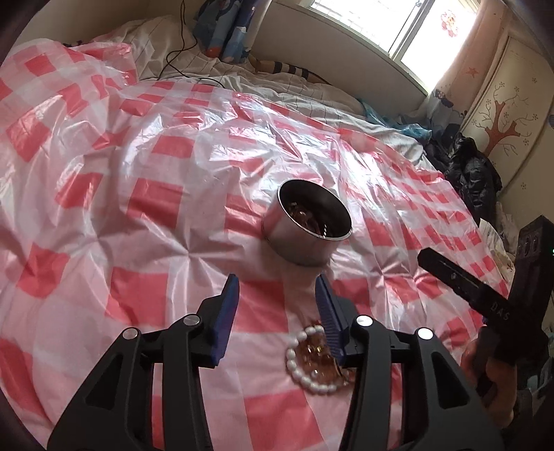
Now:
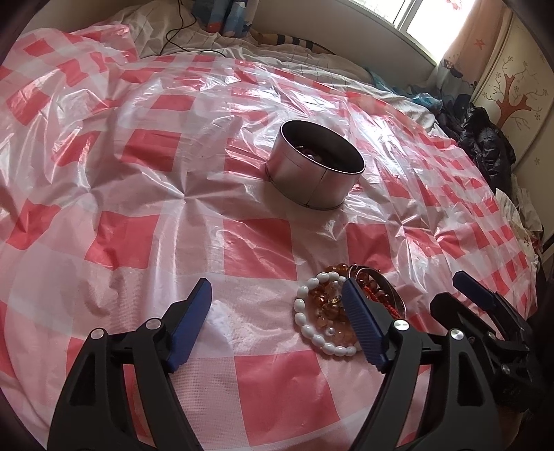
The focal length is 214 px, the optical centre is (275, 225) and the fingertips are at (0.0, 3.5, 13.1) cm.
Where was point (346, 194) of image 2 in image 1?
[333, 252]
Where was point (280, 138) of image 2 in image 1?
[276, 202]
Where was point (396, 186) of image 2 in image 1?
[380, 235]
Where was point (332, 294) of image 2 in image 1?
[318, 343]
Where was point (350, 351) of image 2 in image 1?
[331, 389]
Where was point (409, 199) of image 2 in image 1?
[391, 247]
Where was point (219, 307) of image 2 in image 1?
[228, 359]
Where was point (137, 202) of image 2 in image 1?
[146, 259]
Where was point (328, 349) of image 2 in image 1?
[313, 388]
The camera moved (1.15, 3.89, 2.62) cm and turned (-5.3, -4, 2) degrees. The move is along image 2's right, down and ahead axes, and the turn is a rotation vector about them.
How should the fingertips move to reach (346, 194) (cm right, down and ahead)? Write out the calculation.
Match in image 1: (333, 252)
Lens distortion: too large to triangulate
Depth by eye ≈ 21.0 cm
Right of the camera ≈ 7.3 cm
Down from the camera ≈ -3.3 cm
From the fingertips = (right, down, depth) - fingertips = (7.3, -3.3, 21.0) - (0.0, 3.5, 13.1) = (7.3, -6.8, 7.9) cm
Between the fingers? no
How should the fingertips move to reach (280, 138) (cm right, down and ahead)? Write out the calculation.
Match in image 1: (276, 202)
Lens distortion: too large to triangulate
Depth by eye ≈ 18.9 cm
Right of the camera ≈ 0.5 cm
Down from the camera ≈ -8.2 cm
From the fingertips = (right, down, depth) - fingertips = (0.5, -8.2, 18.9) - (0.0, 3.5, 13.1) = (0.5, -11.7, 5.8) cm
Between the fingers? no
